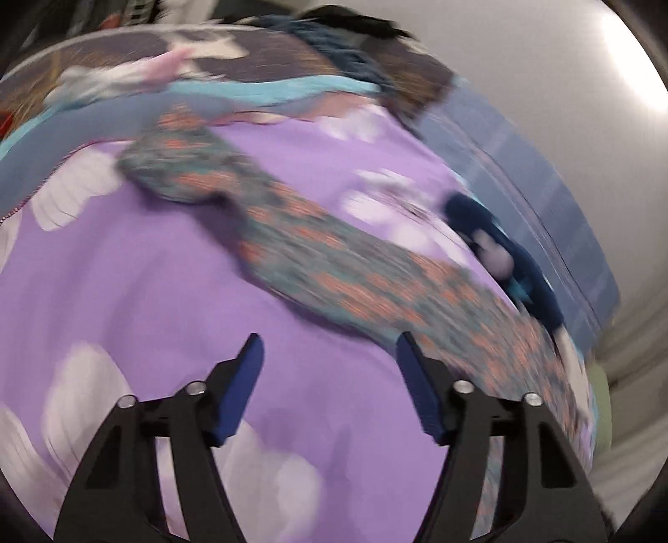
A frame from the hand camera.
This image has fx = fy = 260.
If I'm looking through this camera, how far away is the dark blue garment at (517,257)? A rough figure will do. 39 centimeters
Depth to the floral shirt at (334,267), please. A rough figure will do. 20 centimeters
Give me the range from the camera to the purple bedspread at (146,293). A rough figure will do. 11 centimeters
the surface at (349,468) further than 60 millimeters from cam Yes
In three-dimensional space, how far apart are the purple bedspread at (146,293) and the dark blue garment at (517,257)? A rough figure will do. 53 centimeters
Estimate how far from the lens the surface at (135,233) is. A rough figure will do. 12 centimeters
